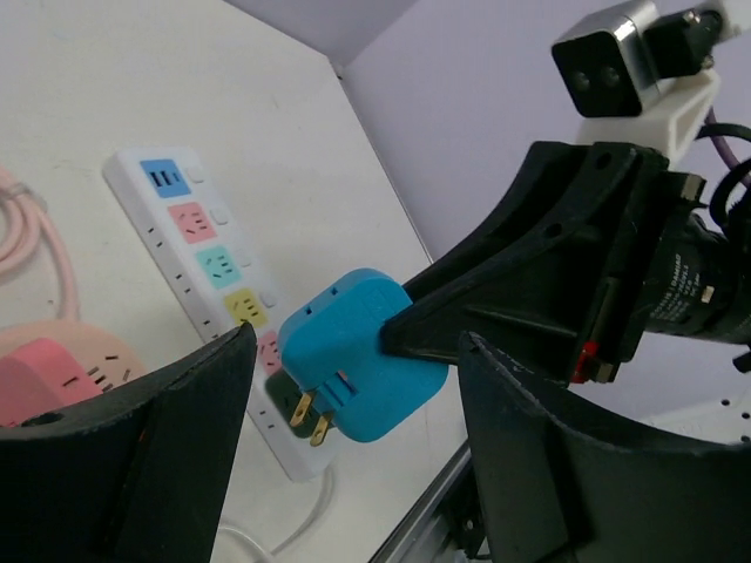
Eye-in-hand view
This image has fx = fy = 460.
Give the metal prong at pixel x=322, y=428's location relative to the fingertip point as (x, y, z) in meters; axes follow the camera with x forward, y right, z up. (0.043, -0.016, -0.043)
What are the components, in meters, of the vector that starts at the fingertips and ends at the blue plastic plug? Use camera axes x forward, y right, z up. (0.040, 0.003, -0.026)
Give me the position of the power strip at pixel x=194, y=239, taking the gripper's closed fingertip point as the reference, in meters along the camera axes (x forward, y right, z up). (0.218, -0.138, 0.054)
